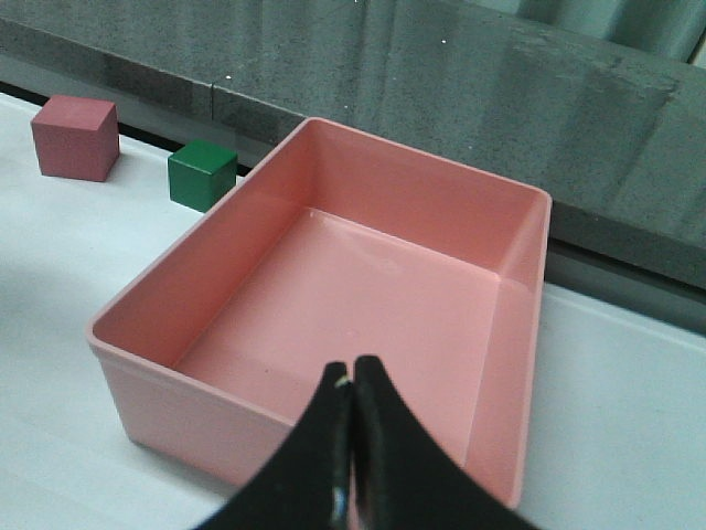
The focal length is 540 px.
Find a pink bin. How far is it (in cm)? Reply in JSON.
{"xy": [361, 243], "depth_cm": 54.8}
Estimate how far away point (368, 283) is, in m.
0.504
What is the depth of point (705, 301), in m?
0.528
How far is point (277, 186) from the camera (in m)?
0.481
